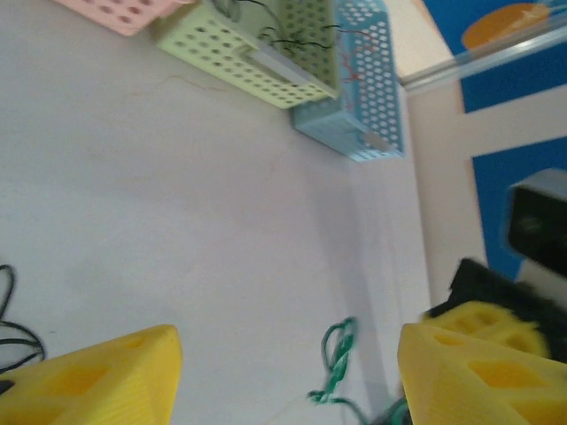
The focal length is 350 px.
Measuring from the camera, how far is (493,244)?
2.535 feet

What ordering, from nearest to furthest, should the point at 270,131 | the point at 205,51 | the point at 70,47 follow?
the point at 70,47 < the point at 205,51 < the point at 270,131

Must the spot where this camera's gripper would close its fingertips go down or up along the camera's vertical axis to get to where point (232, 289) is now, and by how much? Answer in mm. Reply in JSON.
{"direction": "down", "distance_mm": 43}

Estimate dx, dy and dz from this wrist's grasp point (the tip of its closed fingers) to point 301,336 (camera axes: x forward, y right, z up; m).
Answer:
(0.329, 0.020, -0.117)

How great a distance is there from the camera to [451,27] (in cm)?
75.0

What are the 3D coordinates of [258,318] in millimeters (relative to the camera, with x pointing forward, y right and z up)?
(370, -27, -113)

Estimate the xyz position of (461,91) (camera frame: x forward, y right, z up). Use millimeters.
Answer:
(864, 443, 301)

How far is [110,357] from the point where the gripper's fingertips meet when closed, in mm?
44

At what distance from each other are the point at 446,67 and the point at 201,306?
0.86m

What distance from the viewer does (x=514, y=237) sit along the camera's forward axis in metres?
0.18

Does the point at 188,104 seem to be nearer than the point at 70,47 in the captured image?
No

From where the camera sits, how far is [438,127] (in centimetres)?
88.6

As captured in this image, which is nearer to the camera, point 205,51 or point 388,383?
point 205,51

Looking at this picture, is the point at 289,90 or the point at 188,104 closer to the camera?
the point at 188,104

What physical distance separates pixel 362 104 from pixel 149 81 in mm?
419

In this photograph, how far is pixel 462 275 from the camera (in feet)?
0.69

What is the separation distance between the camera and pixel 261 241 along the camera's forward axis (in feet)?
1.29

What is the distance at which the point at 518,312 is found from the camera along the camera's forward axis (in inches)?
6.63

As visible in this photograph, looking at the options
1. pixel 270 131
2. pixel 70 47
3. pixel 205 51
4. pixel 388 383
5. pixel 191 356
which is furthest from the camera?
pixel 388 383

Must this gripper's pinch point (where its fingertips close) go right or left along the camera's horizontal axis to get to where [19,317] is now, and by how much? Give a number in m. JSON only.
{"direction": "left", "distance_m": 0.165}

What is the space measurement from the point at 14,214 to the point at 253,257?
0.714 ft

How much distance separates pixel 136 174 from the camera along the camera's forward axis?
0.29 meters

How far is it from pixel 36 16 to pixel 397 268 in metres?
0.65

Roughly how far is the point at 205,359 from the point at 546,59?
3.014ft

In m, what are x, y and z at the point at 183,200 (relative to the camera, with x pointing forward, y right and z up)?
(0.321, -0.092, 0.011)

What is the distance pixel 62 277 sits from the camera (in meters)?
0.23

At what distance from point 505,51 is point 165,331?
3.199ft
